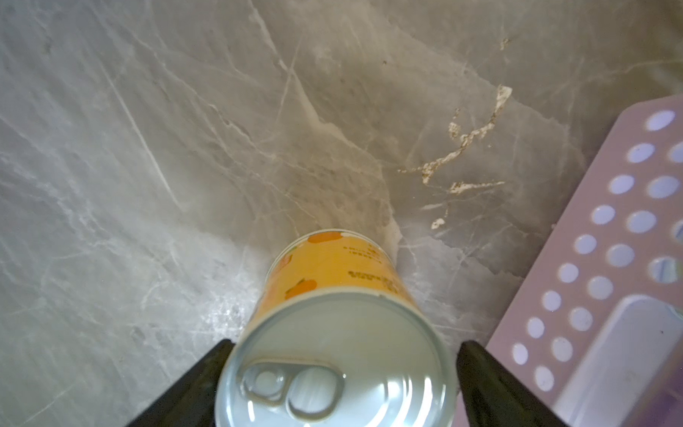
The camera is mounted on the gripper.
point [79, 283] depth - 12.7 centimeters
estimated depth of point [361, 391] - 8.3 centimeters
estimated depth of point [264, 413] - 8.1 centimeters
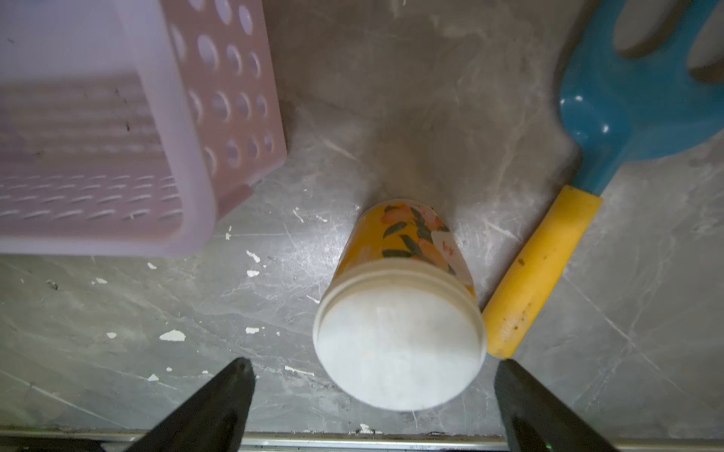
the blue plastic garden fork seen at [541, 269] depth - 13.8 centimeters
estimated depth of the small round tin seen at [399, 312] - 9.1 centimeters
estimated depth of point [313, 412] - 24.5 centimeters
